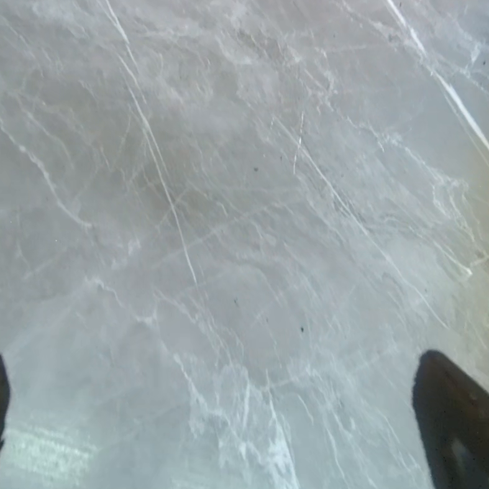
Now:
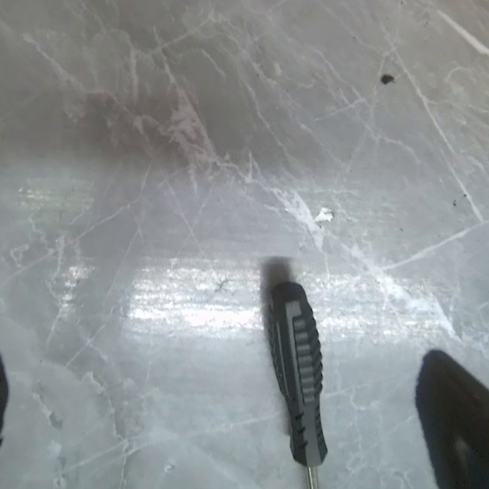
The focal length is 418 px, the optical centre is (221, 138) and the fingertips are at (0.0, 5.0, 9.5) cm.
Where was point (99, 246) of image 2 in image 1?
out of view
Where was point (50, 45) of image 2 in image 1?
[191, 367]
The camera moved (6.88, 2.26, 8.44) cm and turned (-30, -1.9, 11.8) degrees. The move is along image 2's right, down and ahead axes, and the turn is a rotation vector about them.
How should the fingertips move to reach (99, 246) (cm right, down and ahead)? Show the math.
In image 1: out of view, so can't triangulate
Depth by eye ~ 17.2 cm
Right of the camera ~ -5.0 cm
Down from the camera ~ 4.1 cm
From the fingertips = (right, down, depth) - fingertips = (-5.0, 4.1, 17.2) - (0.0, 5.0, 9.5) = (-5.0, -0.9, 7.7) cm
If I closed now, would that point be between the fingertips? no
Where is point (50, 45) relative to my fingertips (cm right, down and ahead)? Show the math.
In image 1: (191, 367)
Lens distortion: small
Without the rotation = (191, 367) rotated by (30, 1.9, -11.8) degrees = (228, 130)
Disparity in x = 228 - 50 = 178 px
Pixels from centre = 228 - 221 = 7 px
Depth = (focal length * move right - pixels from centre * move ahead) / disparity = (418 * 6.88 - 7 * 8.44) / 178 = (2875.84 - 59.08) / 178 = 2816.76 / 178 = 15.8 cm
Right of the camera ~ -6.5 cm
Down from the camera ~ -3.3 cm
From the fingertips = (right, down, depth) - fingertips = (-6.5, -3.3, 15.8) - (0.0, 5.0, 9.5) = (-6.5, -8.3, 6.3) cm
If I closed now, would that point be between the fingertips? no
